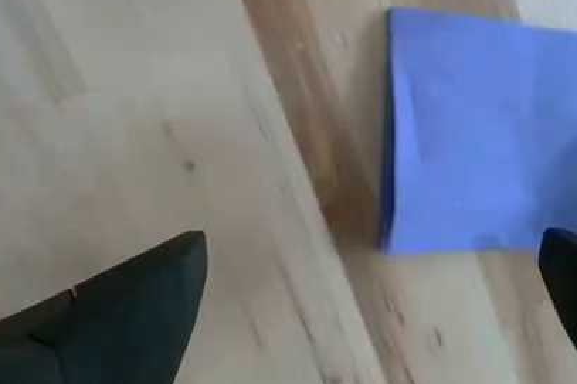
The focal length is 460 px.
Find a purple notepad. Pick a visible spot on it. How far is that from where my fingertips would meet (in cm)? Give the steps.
Where the fingertips would meet: pixel (380, 250), depth ~ 10.9 cm
Purple notepad: pixel (486, 149), depth ~ 14.8 cm
Ahead = object depth - fingertip depth = 14.8 - 10.9 = 3.9 cm
Right of the fingertips ~ 3.8 cm
Down from the fingertips ~ -2.6 cm
Straight-line distance = sqrt(ahead**2 + right**2 + down**2) = sqrt(3.9**2 + 3.8**2 + (-2.6)**2) = 6.0 cm
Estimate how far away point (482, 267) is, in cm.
15.3
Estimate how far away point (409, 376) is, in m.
0.147
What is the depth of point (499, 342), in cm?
15.6
